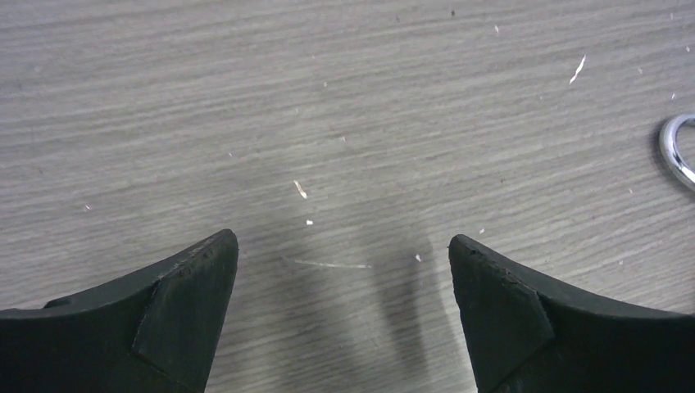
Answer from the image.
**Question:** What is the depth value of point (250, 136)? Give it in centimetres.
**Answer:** 18.5

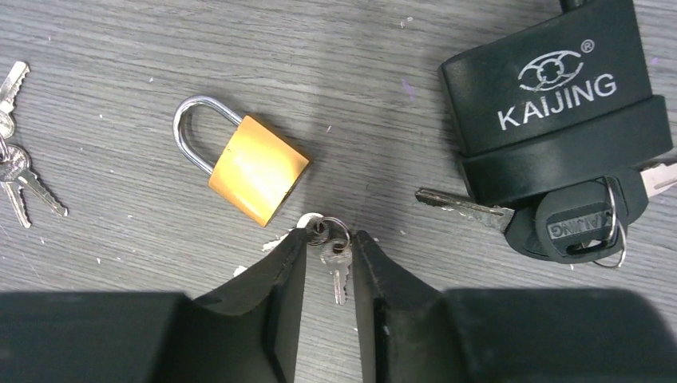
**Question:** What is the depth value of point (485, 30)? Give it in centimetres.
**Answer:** 11.9

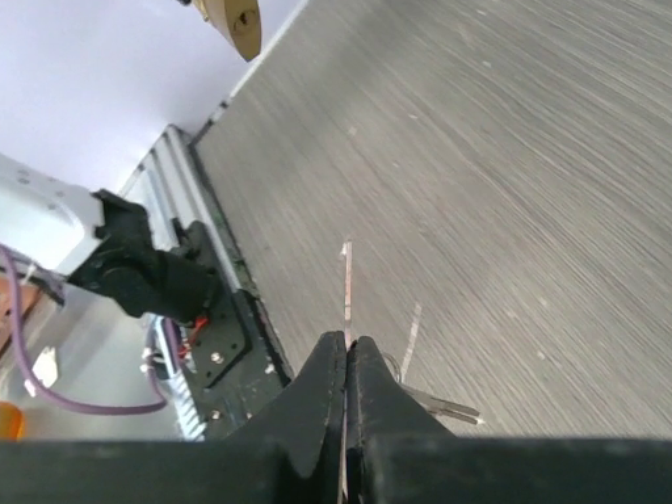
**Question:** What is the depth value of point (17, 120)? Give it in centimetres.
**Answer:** 72.0

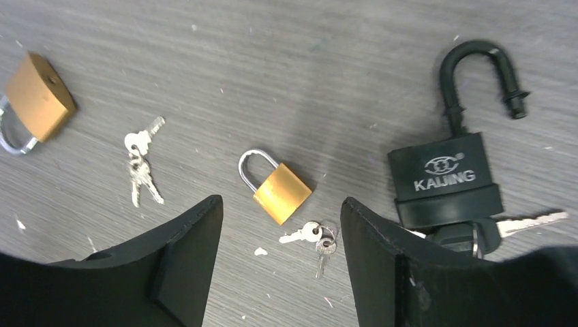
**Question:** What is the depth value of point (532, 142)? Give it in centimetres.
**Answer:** 17.5

